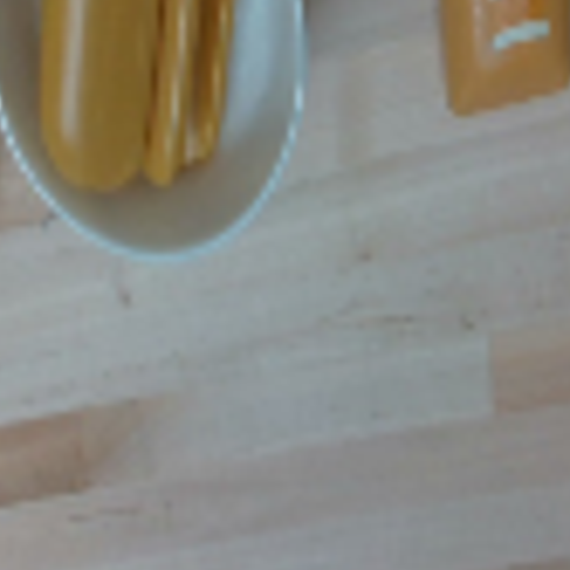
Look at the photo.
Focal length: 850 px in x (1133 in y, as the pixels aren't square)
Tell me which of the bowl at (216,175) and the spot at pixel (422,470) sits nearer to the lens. the bowl at (216,175)
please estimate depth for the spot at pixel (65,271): 38.8 centimetres
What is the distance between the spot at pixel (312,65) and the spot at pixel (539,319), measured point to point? 13.9 centimetres
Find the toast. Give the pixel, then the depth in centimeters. can't see any toast
